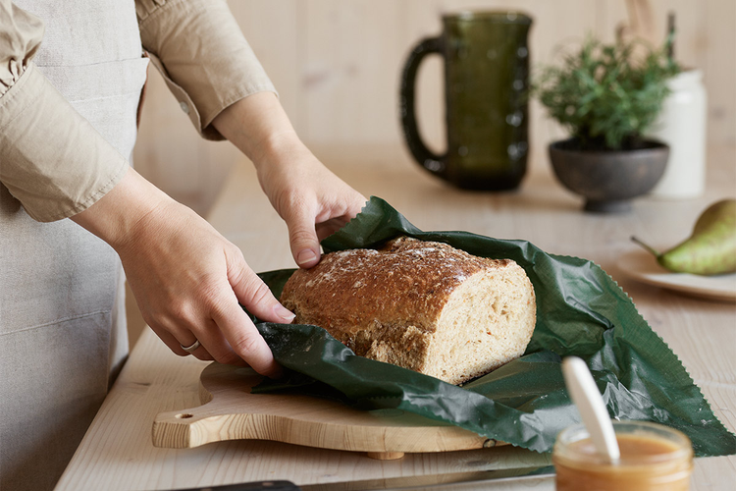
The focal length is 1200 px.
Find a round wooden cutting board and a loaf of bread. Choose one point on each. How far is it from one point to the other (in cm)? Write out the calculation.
Round wooden cutting board: at (300, 421), depth ≈ 77.2 cm
Loaf of bread: at (418, 306), depth ≈ 82.0 cm
Offset in the image plane ≈ 10.6 cm
Depth offset = 82.0 - 77.2 = 4.8 cm
Distance = √(offset in the image plane² + depth offset²) = √(10.6² + 4.8²) = 11.6 cm
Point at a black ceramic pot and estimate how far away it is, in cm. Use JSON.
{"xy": [608, 173], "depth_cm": 128.3}
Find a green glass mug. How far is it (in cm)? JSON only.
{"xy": [476, 100], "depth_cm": 142.8}
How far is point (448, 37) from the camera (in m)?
1.421
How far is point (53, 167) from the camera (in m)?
0.796
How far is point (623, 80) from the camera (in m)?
1.329
